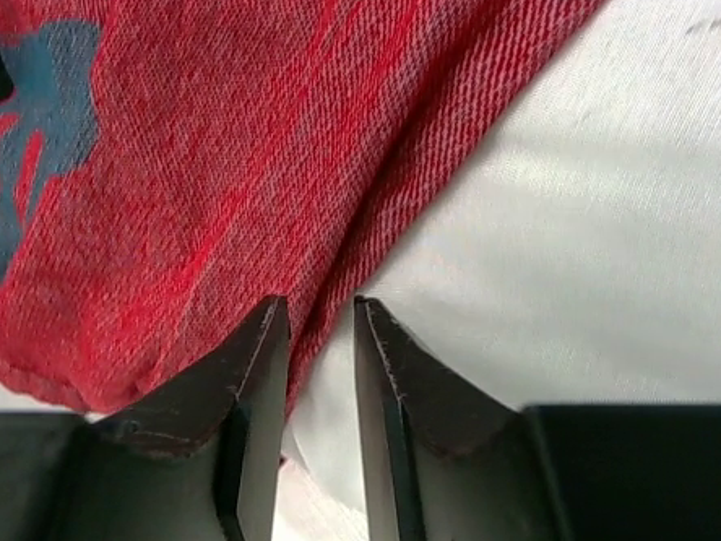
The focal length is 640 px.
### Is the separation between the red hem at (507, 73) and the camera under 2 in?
Nope

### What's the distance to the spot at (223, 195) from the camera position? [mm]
181 mm

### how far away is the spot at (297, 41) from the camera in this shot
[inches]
6.2 in

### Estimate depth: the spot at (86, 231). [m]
0.207 m

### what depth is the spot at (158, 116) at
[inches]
7.1 in

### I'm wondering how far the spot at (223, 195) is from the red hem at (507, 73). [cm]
9.0 cm

